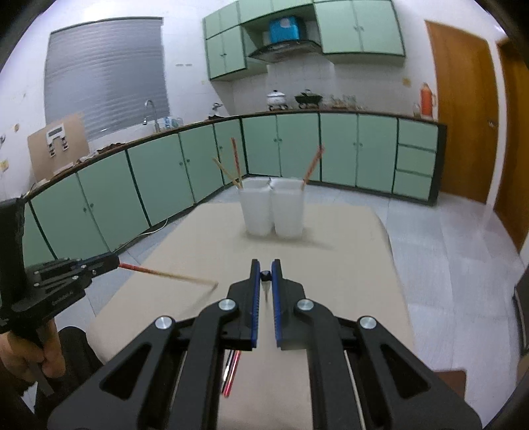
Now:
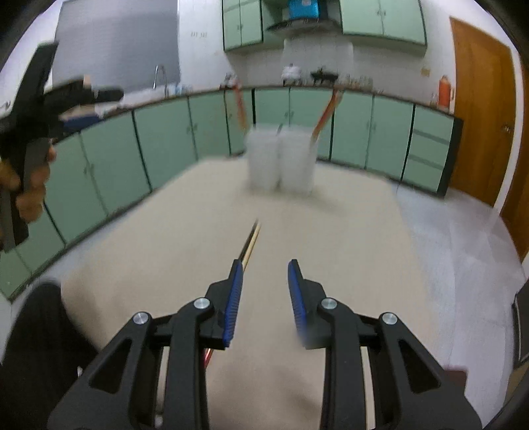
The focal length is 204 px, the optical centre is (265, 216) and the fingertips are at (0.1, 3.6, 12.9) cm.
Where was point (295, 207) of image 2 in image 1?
[289, 248]
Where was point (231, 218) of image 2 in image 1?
[233, 264]
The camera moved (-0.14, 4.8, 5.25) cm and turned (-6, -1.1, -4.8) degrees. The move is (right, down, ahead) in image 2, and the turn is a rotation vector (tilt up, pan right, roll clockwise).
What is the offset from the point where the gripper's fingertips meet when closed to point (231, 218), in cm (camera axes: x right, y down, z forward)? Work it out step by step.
In image 1: (233, 264)
Lens distortion: too large to triangulate
Depth by eye ≈ 36.8 cm
Right of the camera = (x - centre x) * depth / focal length = (231 - 265) * 36.8 / 204 = -6.1 cm
Down from the camera = (y - centre y) * depth / focal length = (218 - 216) * 36.8 / 204 = 0.4 cm
From the fingertips = (right, down, depth) - fingertips = (-6.1, 0.4, 36.8) - (0.1, 3.6, 12.9) = (-6.2, -3.2, 23.9) cm
Between the fingers? no
